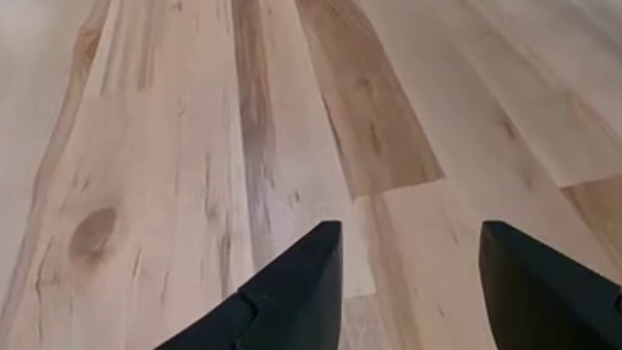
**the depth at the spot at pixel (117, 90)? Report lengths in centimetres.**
32.9 centimeters

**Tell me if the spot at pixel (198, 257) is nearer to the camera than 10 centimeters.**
no

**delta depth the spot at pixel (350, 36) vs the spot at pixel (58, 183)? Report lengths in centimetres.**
6.9 centimeters

